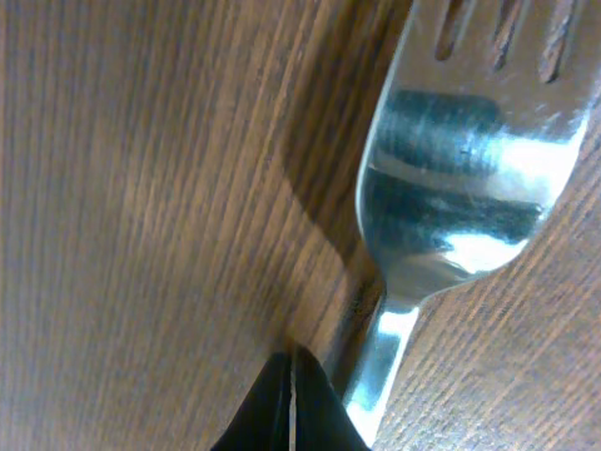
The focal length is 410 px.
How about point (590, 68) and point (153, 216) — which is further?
point (153, 216)

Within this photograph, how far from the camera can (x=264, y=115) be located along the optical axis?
76 mm

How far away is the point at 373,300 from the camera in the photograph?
3.35 inches

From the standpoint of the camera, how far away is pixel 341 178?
3.04 inches

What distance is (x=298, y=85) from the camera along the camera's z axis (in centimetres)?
7.3

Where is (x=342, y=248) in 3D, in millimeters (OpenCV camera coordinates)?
(8, 5, 82)

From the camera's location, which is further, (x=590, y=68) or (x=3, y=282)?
(x=3, y=282)

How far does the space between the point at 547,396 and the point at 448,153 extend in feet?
0.19

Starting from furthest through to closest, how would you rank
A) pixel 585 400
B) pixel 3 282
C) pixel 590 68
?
pixel 3 282, pixel 585 400, pixel 590 68

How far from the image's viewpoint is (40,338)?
11.2cm

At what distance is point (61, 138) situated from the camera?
87mm

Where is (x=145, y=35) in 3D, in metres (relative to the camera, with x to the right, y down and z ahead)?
(-0.029, -0.036, 0.075)

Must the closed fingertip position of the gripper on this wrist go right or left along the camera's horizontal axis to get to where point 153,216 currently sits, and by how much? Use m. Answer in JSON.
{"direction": "left", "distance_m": 0.030}

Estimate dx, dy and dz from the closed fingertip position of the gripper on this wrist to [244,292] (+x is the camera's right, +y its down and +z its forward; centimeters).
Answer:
(-1.0, -1.9, -0.4)

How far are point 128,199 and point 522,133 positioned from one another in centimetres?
7.8

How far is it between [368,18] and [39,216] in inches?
3.39

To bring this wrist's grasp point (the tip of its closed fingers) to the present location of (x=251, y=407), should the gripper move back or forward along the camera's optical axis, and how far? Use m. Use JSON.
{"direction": "back", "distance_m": 0.028}

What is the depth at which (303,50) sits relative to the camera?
70mm

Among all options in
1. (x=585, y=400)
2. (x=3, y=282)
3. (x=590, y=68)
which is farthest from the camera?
(x=3, y=282)

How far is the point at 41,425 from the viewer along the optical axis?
0.13 m

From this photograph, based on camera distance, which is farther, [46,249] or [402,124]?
[46,249]

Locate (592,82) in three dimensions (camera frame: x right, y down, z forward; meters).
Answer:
(0.045, -0.022, 0.063)

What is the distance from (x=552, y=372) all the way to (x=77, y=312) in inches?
4.41

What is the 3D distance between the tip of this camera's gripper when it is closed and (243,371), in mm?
13

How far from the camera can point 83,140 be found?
0.282ft

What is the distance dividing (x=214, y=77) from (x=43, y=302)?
78 mm

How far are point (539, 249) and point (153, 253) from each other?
3.12 inches
